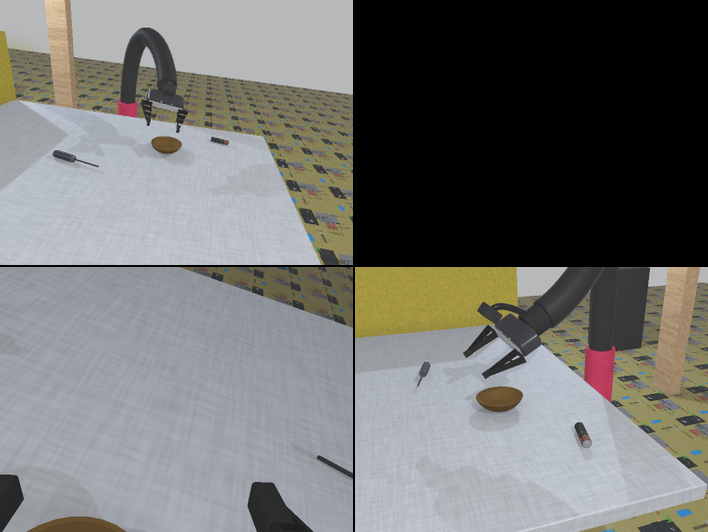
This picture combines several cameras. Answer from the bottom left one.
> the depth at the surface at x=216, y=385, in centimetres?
28.6
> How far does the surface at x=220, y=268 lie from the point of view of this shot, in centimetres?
201.3
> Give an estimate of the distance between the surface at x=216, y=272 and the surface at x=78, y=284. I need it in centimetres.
186.0
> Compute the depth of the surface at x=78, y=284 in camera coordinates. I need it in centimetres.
33.7
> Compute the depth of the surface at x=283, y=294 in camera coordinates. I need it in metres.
1.996
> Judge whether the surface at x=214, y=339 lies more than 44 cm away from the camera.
no
